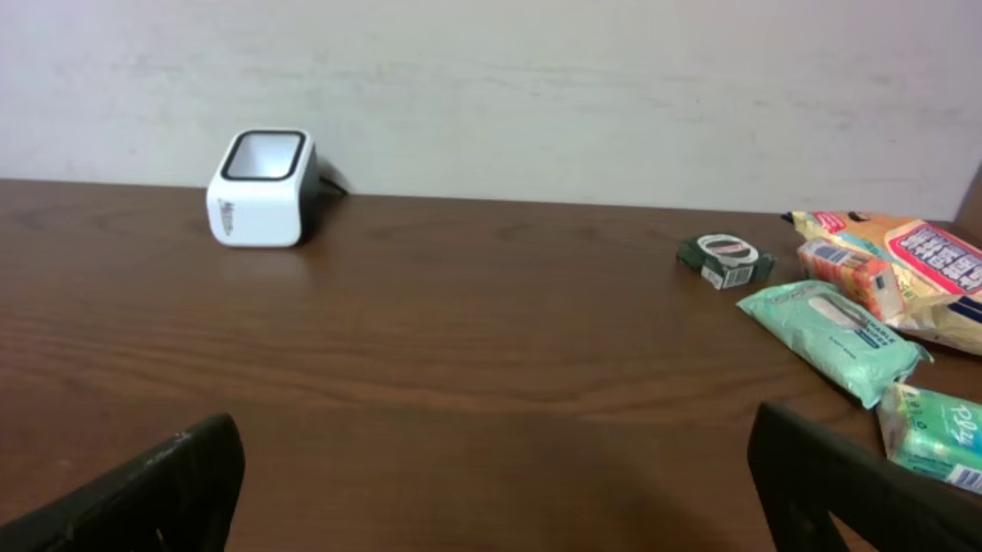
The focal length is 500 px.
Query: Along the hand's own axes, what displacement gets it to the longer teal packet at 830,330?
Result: right by 0.251 m / down by 0.117 m / forward by 0.243 m
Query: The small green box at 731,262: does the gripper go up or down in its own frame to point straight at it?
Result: down
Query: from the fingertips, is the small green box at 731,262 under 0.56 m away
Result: yes
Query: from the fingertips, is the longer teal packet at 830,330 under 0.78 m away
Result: yes
